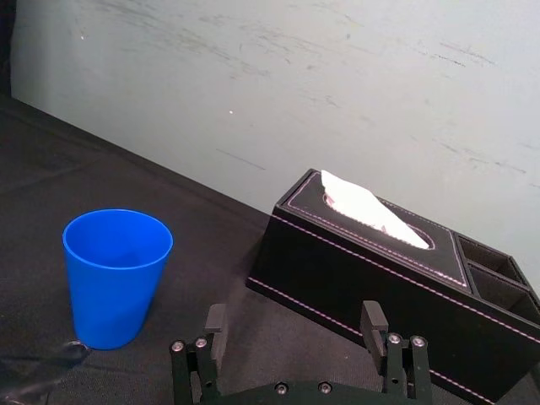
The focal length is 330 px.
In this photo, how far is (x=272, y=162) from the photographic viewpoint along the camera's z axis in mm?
704

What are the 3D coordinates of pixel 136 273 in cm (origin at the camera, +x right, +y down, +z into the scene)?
(-7.9, 3.8, 19.1)

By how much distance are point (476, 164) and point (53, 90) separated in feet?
3.19

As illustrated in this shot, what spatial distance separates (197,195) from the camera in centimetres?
44.5

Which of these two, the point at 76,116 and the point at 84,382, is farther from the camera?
the point at 76,116

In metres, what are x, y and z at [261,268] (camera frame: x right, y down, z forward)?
(-0.010, 0.057, 0.311)

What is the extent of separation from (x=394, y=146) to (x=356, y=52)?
0.591 feet

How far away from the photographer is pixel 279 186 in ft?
2.36

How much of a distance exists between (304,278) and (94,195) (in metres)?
0.25

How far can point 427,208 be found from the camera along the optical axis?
638 mm

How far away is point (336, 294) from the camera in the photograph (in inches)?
11.58

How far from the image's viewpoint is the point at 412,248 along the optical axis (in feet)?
0.97

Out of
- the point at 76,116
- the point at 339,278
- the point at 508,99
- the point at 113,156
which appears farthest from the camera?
the point at 76,116

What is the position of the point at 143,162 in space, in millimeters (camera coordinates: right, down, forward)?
(-185, -65, 474)

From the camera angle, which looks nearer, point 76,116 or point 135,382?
point 135,382

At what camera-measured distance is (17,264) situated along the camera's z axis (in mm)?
263

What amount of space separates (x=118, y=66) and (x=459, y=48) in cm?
68.7

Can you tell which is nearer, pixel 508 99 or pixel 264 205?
pixel 508 99

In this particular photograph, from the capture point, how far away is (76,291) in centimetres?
19.8

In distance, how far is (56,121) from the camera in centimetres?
50.2

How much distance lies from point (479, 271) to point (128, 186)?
1.302ft

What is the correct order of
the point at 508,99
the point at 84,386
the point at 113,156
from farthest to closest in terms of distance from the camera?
1. the point at 508,99
2. the point at 113,156
3. the point at 84,386

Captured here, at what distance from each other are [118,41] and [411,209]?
717mm
